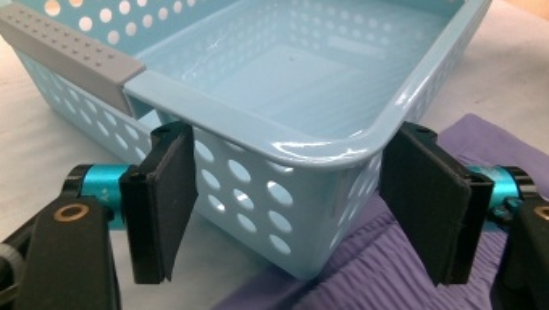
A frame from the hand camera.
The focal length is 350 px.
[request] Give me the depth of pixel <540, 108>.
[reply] 0.260 metres
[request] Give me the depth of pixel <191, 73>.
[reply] 0.250 metres
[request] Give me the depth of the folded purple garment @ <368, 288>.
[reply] 0.156 metres
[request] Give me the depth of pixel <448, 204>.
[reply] 0.079 metres
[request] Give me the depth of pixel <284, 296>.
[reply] 0.150 metres
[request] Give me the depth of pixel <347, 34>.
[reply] 0.301 metres
